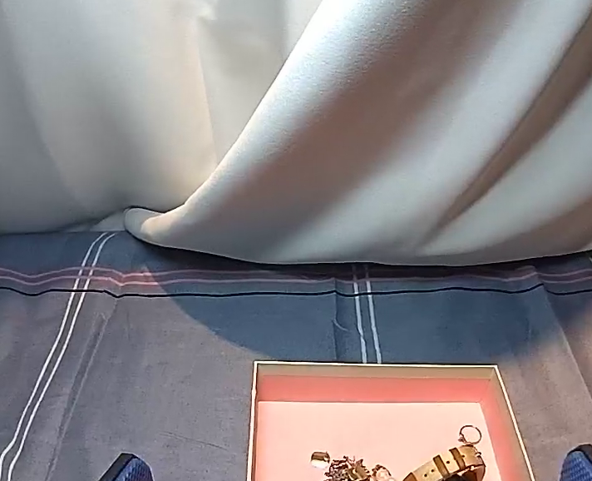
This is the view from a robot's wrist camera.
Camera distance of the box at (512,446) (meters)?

It's about 0.340 m away.

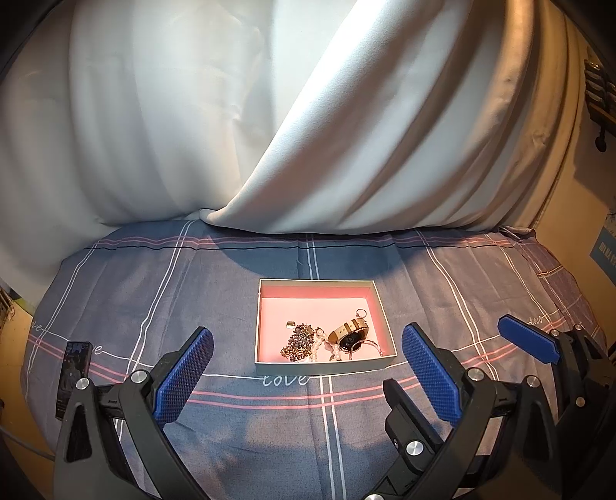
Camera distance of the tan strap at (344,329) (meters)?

It's about 0.333 m away.

